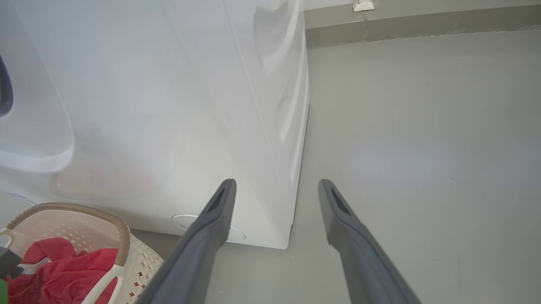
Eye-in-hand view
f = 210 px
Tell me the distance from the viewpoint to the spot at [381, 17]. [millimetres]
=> 611 mm
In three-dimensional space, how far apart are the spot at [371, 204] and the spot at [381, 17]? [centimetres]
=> 59.5 cm
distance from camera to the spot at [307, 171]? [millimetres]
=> 399 mm
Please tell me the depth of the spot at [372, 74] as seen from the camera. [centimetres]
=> 54.9 cm
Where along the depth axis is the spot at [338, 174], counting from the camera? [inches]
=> 14.9 in
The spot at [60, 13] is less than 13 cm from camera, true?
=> Yep
